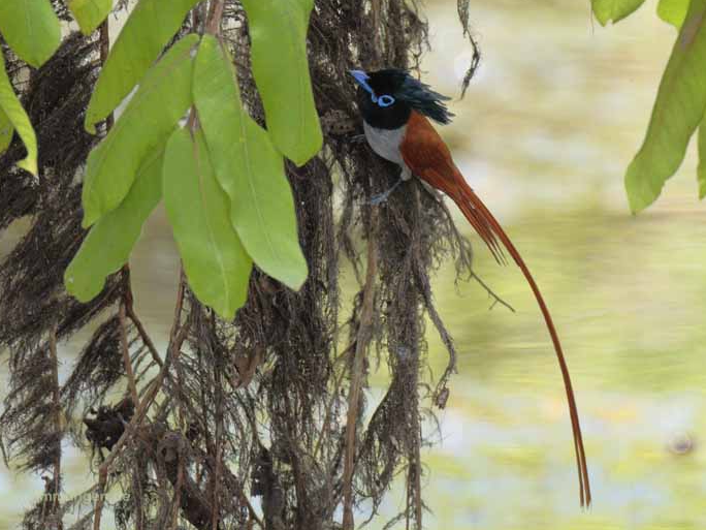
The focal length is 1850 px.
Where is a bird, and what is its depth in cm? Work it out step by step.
Pixel: (436, 170)
Opposite edges: (377, 71), (590, 502)
Size in the image = √((590 − 377)² + (502 − 71)²) = 481 px
Actual size ≈ 38.0 cm
Depth = focal length × actual size ÷ size in the image = 1850 × 38.0 ÷ 481 = 146.2 cm
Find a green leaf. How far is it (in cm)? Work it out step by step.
Pixel: (247, 169)
Opposite edges: (201, 41), (292, 287)
Size in the image = √((292 − 201)² + (287 − 41)²) = 262 px
Actual size ≈ 15.2 cm
Depth = focal length × actual size ÷ size in the image = 1850 × 15.2 ÷ 262 = 107.3 cm
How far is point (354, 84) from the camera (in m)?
1.492
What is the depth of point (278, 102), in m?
1.078
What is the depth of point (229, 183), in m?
1.070
